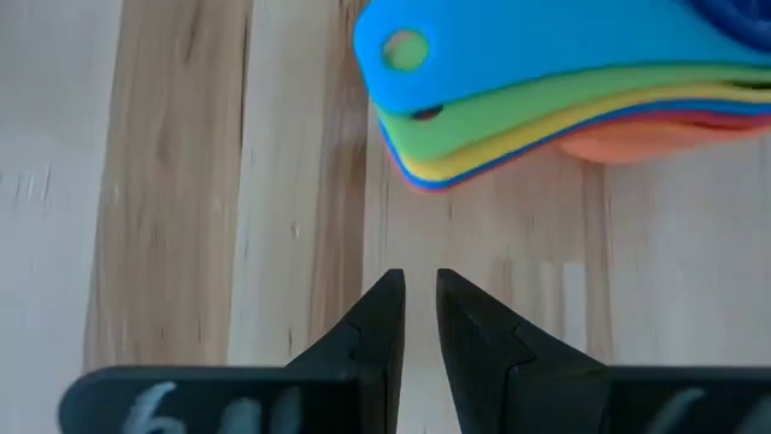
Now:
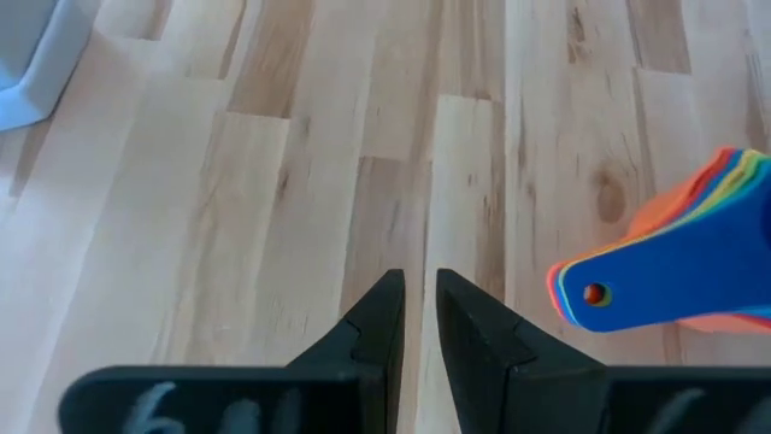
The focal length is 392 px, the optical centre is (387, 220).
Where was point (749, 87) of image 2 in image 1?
out of view
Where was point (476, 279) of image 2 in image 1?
[324, 115]
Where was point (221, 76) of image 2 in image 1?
out of view
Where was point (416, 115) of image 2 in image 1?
out of view
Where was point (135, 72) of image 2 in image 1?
out of view
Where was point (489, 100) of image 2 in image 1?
out of view
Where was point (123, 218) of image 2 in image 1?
out of view
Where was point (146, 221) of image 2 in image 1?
out of view
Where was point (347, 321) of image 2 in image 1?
on the gripper
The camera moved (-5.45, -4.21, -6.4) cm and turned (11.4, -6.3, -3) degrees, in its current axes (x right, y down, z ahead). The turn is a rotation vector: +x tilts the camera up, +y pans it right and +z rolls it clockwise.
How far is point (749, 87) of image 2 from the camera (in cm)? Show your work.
In image 1: out of view, so can't triangulate
Depth by eye ≈ 27.0 cm
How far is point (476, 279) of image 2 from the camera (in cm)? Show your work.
In image 1: (324, 115)
Lens distortion: small
Without the rotation = (324, 115) rotated by (-11.4, 6.3, 3) degrees = (372, 194)
Parallax in x = 372 - 476 = -104 px
Pixels from centre = 372 - 387 = -15 px
Depth = (focal length * move right - pixels from centre * move ahead) / parallax = (392 * (-5.45) - (-15) * (-6.4)) / (-104) = (-2136.4 - 96) / (-104) = -2232.4 / (-104) = 21.5 cm
